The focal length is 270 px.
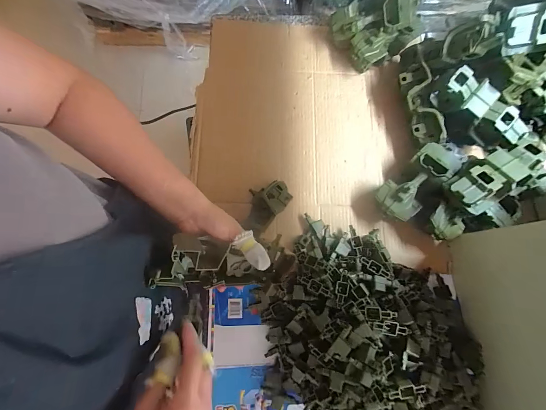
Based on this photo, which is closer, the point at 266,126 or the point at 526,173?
the point at 526,173

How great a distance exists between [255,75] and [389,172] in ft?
1.229

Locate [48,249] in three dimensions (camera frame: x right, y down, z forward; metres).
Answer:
(-0.136, 0.027, 0.162)

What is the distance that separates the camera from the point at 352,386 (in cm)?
40.9

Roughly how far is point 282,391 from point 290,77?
2.064 feet

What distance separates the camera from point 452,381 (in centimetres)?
41.1

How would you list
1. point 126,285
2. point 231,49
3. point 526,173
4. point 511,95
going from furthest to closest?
point 231,49 > point 511,95 > point 526,173 > point 126,285

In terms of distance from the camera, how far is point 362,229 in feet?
1.778

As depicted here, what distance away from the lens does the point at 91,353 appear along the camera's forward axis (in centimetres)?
19.3

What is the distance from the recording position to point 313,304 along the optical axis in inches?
18.73

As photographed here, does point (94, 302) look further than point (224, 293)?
No

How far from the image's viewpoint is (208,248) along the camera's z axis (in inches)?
12.74

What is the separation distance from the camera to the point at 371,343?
1.329 feet

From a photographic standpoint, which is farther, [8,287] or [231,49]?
[231,49]

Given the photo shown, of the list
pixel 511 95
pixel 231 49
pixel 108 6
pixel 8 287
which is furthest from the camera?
pixel 108 6

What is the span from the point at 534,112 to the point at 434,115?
0.642 feet

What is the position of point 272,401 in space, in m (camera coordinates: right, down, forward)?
(0.000, 0.341, 0.464)

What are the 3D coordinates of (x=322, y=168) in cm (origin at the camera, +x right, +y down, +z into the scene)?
(10.6, -7.7, 57.2)

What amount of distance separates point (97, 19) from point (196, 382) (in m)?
1.709

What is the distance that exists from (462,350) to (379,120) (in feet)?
1.558

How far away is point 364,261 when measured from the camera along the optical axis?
473mm

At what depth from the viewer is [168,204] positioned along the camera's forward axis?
0.317 m

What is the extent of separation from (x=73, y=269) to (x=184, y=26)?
5.034ft
